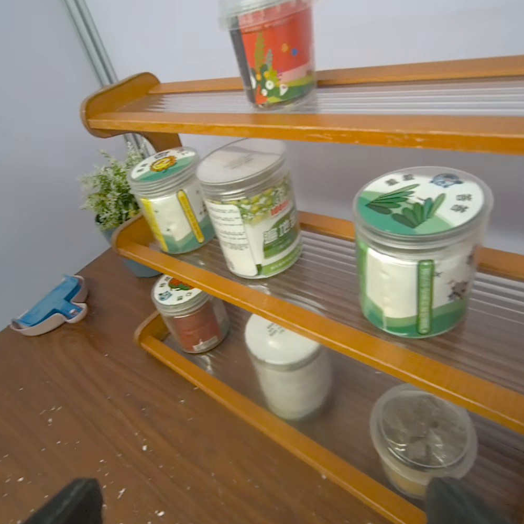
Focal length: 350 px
Operator: Which is the far one, the red-filled jar at pixel column 196, row 318 or the small tub at pixel column 265, row 17?
Robot: The red-filled jar.
Operator: The green-lidded jar at pixel column 423, row 209: how wide? I need it in centimetres.
Robot: 7.7 centimetres.
